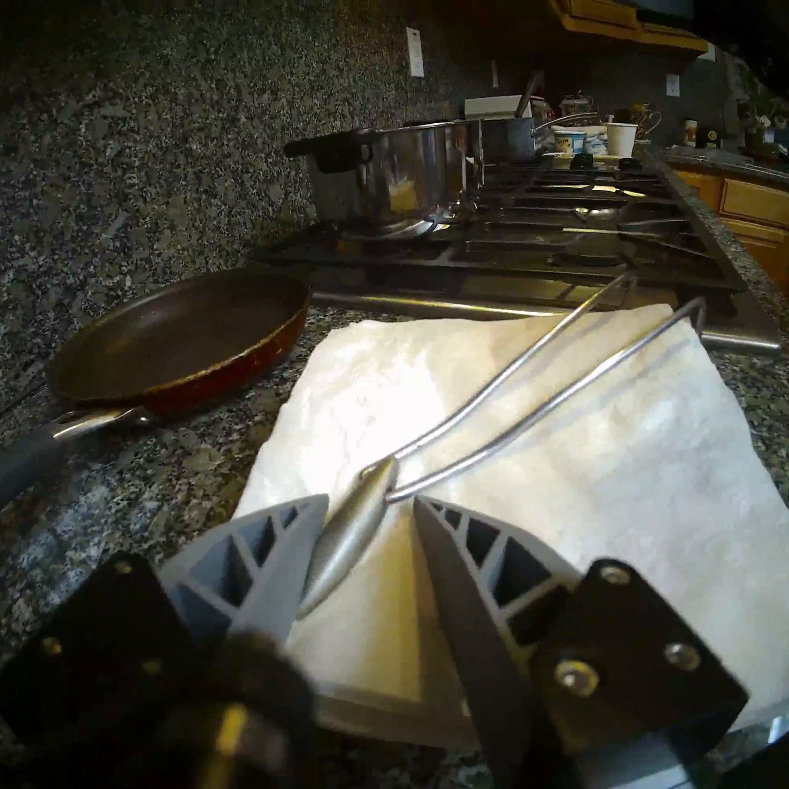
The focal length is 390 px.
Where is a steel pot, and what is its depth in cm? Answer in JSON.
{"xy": [377, 179], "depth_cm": 35.2}
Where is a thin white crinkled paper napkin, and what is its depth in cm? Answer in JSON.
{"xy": [642, 472], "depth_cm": 10.8}
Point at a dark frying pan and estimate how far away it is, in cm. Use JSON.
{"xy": [165, 354], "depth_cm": 30.6}
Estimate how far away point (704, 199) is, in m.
1.261
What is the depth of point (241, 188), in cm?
48.5
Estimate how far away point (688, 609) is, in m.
0.076
